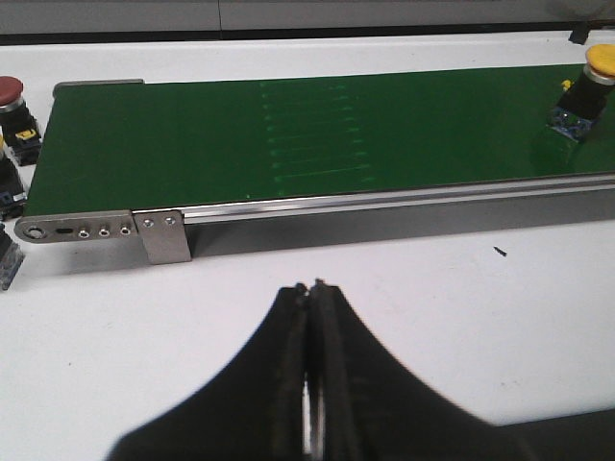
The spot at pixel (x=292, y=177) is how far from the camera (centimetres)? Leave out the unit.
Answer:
38.2
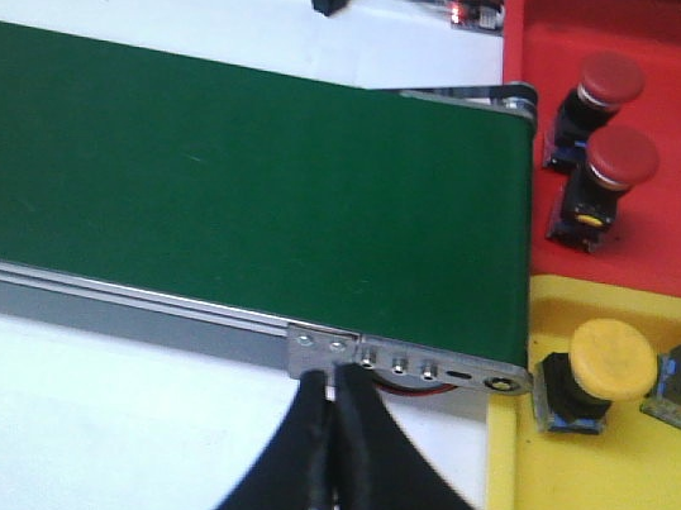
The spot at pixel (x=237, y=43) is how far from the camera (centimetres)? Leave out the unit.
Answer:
47.2
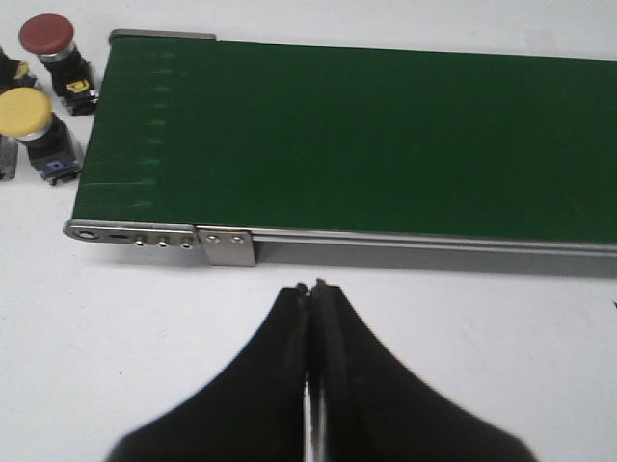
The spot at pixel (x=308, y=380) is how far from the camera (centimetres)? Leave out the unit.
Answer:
10.4
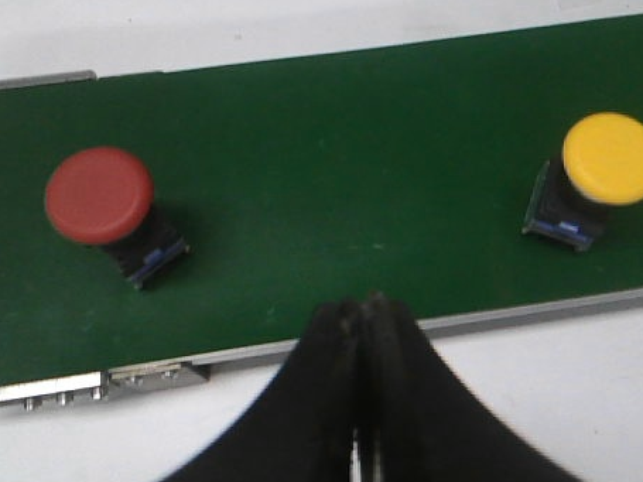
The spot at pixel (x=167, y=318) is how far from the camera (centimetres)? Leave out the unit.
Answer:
32.2
